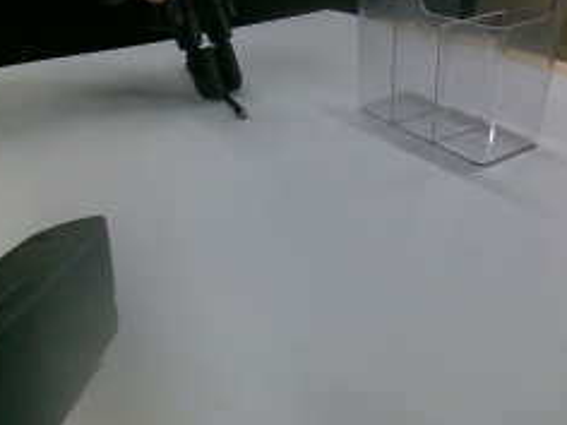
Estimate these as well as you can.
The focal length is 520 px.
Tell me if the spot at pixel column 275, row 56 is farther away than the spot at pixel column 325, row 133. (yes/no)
yes

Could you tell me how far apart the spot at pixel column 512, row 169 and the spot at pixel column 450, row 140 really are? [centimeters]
4

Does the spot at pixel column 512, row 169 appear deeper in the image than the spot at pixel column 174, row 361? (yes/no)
yes

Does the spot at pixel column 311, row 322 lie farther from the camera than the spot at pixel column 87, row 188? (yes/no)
no

